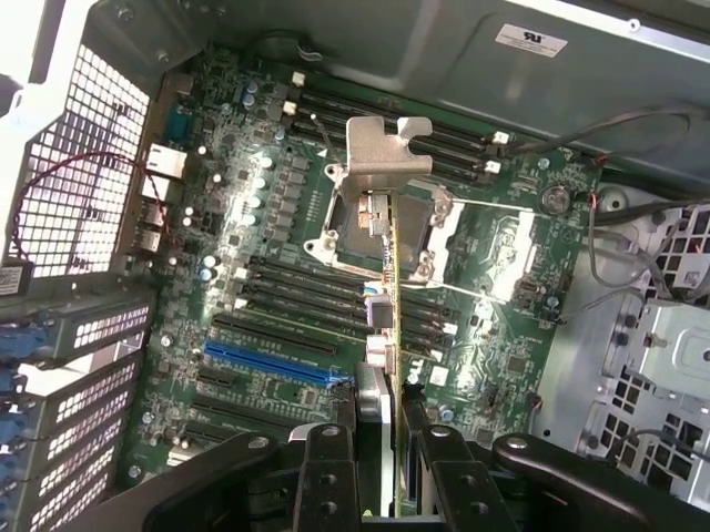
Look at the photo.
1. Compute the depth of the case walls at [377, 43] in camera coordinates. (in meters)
I'd say 0.251 m.
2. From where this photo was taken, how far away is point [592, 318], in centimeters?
Its depth is about 33.3 cm.
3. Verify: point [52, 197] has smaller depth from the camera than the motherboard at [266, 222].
Yes
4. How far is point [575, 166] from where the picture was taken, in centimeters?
Depth: 31.4 cm.
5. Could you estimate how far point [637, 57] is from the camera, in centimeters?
It's roughly 19.0 cm from the lens.
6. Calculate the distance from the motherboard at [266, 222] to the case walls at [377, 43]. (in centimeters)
~13.6 cm
